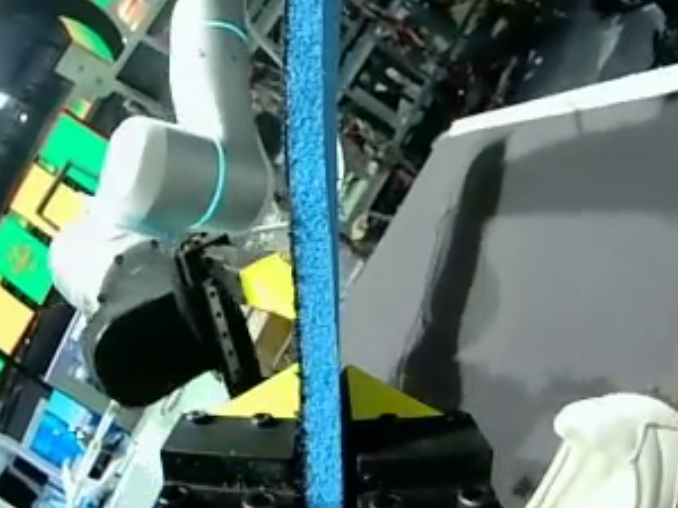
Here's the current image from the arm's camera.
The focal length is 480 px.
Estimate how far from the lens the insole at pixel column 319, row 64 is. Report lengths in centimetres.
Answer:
6.4
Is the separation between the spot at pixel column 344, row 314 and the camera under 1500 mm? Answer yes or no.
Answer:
yes
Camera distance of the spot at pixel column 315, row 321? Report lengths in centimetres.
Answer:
7.5
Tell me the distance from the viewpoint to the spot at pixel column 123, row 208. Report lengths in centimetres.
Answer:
39.2
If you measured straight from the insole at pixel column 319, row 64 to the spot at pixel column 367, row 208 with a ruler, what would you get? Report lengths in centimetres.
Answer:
256.9
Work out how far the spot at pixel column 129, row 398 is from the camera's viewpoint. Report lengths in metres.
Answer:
0.275
